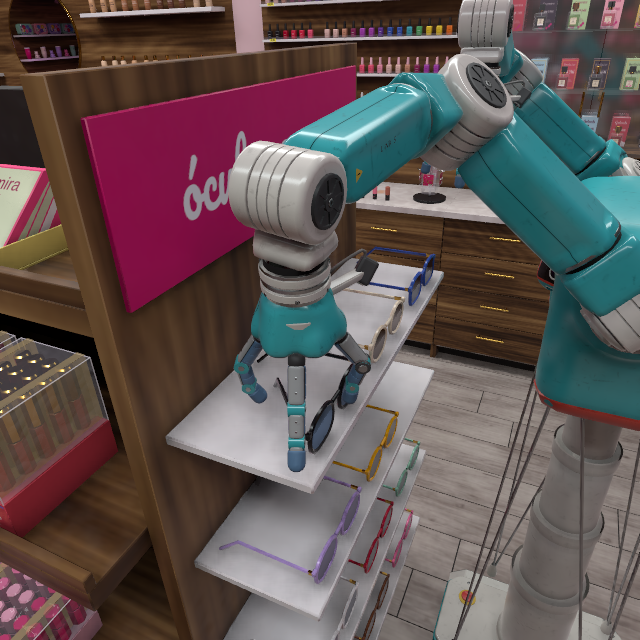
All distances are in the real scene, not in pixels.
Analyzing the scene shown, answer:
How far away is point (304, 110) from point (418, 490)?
1.826 m

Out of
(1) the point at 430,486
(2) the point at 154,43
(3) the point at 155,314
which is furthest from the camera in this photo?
(2) the point at 154,43

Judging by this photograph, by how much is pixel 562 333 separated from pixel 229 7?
2.996 meters

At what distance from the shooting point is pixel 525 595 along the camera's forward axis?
121.7cm

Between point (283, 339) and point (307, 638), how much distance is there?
1.765 feet

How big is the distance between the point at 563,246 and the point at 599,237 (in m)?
0.037

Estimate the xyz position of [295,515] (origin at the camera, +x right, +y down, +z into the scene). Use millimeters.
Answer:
(-32, 259, 688)

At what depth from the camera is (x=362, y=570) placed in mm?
835

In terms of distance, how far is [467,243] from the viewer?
8.480 ft

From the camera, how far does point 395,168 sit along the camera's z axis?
18.61 inches

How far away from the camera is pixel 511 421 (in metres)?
2.505

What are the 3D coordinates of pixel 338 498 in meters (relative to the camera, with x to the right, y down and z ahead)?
(0.025, 0.244, 0.711)

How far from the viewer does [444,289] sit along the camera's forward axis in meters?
2.752

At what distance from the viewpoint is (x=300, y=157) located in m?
0.361

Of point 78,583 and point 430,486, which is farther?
point 430,486

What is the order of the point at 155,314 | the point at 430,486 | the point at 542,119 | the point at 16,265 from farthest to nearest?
1. the point at 430,486
2. the point at 542,119
3. the point at 16,265
4. the point at 155,314

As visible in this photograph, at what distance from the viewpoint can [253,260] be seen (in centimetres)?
63.2

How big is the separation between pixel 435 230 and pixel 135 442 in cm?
232.2

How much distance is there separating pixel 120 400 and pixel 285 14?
115.88 inches

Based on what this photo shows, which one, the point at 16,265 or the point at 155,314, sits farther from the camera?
the point at 16,265

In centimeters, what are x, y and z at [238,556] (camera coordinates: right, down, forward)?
(-10.0, 29.0, 63.7)

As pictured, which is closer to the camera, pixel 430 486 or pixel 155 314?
pixel 155 314

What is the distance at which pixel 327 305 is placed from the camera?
0.437 meters
